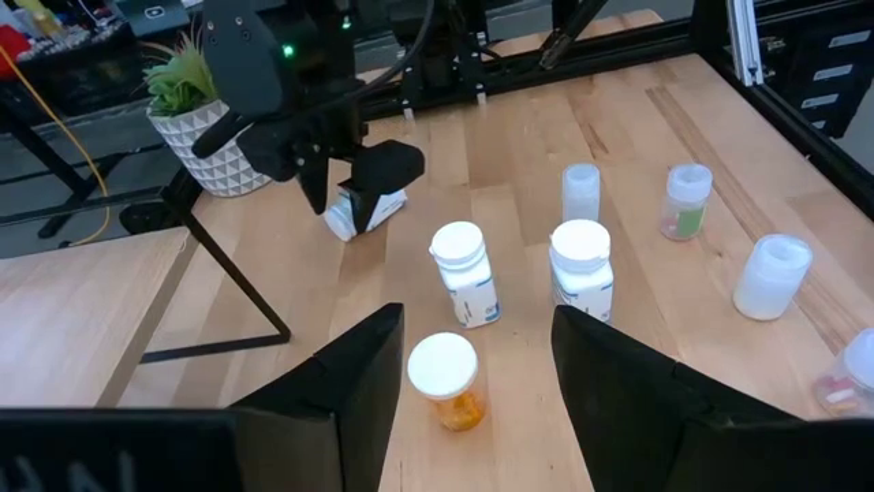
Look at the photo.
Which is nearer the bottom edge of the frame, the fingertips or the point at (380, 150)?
the fingertips
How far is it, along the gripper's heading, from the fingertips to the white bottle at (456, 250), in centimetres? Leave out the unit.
21.1
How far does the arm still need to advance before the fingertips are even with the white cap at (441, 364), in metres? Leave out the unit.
0.148
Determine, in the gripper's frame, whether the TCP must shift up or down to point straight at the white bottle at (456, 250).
down
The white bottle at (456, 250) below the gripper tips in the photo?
no
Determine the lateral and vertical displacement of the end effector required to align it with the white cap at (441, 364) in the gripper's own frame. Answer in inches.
0.4 left / 4.4 down
